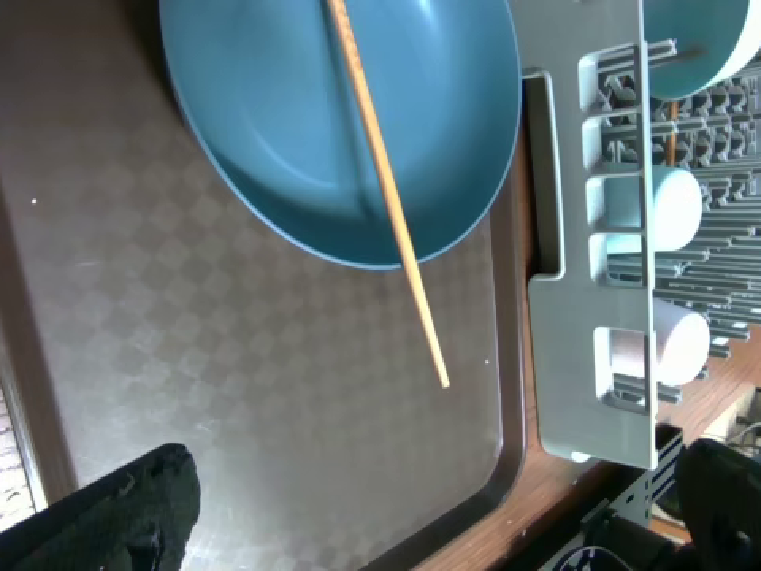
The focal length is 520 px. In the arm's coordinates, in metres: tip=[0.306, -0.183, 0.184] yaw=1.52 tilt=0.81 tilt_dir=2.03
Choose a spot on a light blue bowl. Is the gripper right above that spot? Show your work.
Light blue bowl: pixel (259, 73)
Where the gripper would land: (151, 327)
Error right in the picture ~ 0.053 m
Error up in the picture ~ 0.123 m
Picture right, in the arm's axes = (cos(yaw), sin(yaw)) = (cos(1.52), sin(1.52)) = (0.051, 0.999)
Picture up, in the arm's axes = (-sin(yaw), cos(yaw)) = (-0.999, 0.051)
Move = error right * picture right + error up * picture up = 0.053 * (0.051, 0.999) + 0.123 * (-0.999, 0.051) = (-0.120, 0.059) m
New position = tip + move = (0.306, -0.183) + (-0.120, 0.059) = (0.186, -0.124) m
Length of the move = sqrt((-0.120)**2 + 0.059**2) = 0.134 m
Lined up (within 0.02 m)? 0.134 >= 0.02, so no
